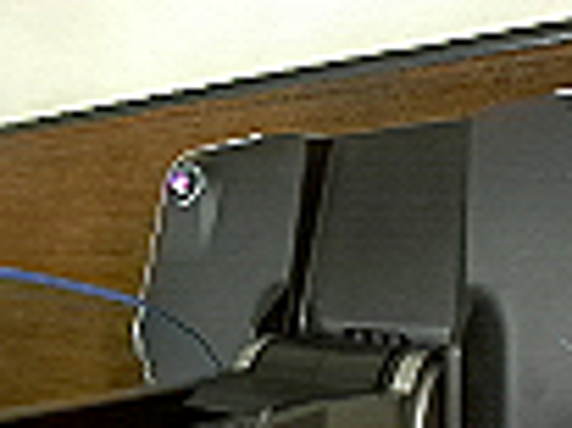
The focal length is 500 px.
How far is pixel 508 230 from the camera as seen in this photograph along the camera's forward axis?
42.4 centimetres

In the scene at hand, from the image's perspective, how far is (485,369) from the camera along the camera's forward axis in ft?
1.31

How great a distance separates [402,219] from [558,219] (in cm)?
16.4

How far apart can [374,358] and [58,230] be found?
35.21 inches

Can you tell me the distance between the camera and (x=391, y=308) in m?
0.50

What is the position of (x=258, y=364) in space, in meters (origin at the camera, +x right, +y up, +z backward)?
(-0.023, -0.130, -0.437)

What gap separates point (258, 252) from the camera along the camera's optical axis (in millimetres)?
588

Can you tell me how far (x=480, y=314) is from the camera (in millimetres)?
416

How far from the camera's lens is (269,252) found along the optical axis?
1.893 ft

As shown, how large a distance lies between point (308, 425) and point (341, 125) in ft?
1.85

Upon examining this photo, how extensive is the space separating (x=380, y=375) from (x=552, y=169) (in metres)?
0.23

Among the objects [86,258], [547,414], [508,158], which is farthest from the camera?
[86,258]

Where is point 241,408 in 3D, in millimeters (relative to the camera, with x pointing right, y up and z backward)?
(-26, -118, -307)

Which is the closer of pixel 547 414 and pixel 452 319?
pixel 547 414

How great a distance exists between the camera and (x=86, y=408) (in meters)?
0.27

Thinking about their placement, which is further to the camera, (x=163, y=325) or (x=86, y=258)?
(x=86, y=258)

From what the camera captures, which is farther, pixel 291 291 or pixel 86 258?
pixel 86 258

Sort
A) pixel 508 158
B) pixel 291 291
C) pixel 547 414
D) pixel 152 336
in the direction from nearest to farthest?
1. pixel 547 414
2. pixel 508 158
3. pixel 291 291
4. pixel 152 336

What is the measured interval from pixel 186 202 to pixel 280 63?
36.0 cm

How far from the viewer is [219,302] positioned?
1.975 feet

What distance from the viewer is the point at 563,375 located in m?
0.37

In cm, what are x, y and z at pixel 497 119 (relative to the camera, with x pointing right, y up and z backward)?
(20.0, 9.0, -45.7)

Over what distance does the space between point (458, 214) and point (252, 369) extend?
0.25 meters
